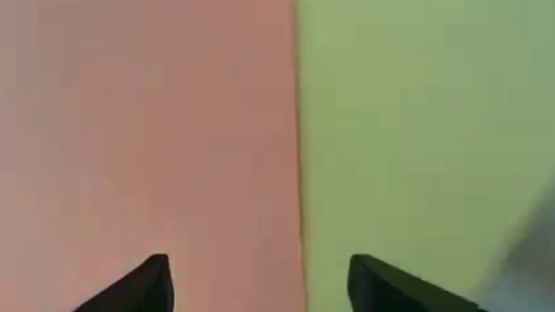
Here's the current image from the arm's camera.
How far forward, along the gripper's axis, is the orange sheet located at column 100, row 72 from the tips of the jaws?
Options: 134 millimetres | 250 millimetres
134 millimetres
Which way, and how far, should the hand shift sideways to be centered on the orange sheet?
Options: 76 millimetres right | 76 millimetres left
76 millimetres left
The orange sheet - up or down from the gripper axis in the wrist image?
Options: down | up
up
